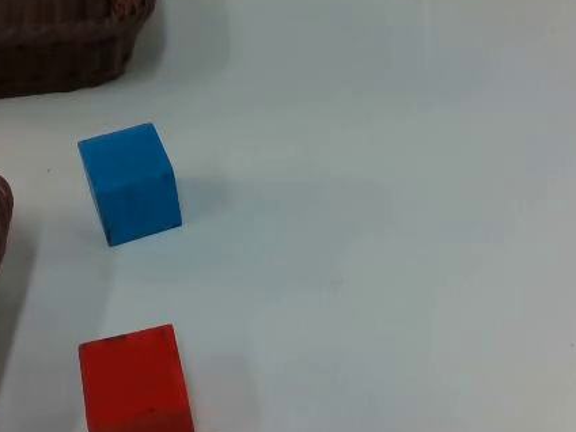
Q: What distance is the red cube at (x=136, y=396) from the camera at?
[A] 0.383m [B] 0.824m [C] 1.774m [D] 3.816m
A: A
Q: Work out how far the blue cube at (x=131, y=184) is from the red cube at (x=136, y=396).
[A] 0.016m [B] 0.070m [C] 0.144m [D] 0.034m
A: C
Q: The blue cube at (x=131, y=184) further away than pixel (x=95, y=398)?
[A] Yes [B] No
A: A
Q: Length of the straight line joining pixel (x=95, y=398) and pixel (x=476, y=245)?
[A] 0.251m [B] 0.146m [C] 0.736m [D] 0.429m
A: A
Q: Distance of pixel (x=389, y=94) from camera < 1.4m?
[A] No [B] Yes
A: B
Q: Which has the larger depth value, pixel (x=296, y=95) or pixel (x=476, y=245)?
[A] pixel (x=476, y=245) [B] pixel (x=296, y=95)
A: B
Q: Give me the depth of pixel (x=117, y=173).
[A] 1.023m [B] 2.160m [C] 0.230m [D] 0.485m
A: D
Q: What's the depth of pixel (x=106, y=272) in this frame?
[A] 0.500m [B] 0.174m [C] 0.295m
A: A
